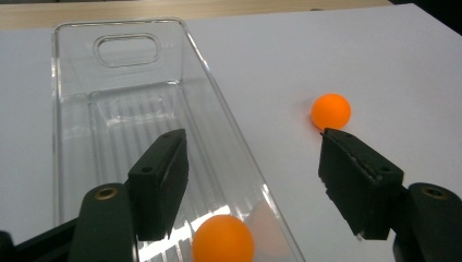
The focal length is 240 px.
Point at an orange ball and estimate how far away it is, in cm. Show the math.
Location: (331, 109)
Endpoints: (311, 111), (350, 111)
Span in pixels = 350 - 311 = 39 px
Real span ≈ 3.8 cm
Distance = focal length * real span / span in pixels = 240 * 3.8 / 39 = 23.4 cm
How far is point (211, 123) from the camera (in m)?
0.241
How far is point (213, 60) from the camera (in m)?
0.297
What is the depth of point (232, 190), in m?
0.204
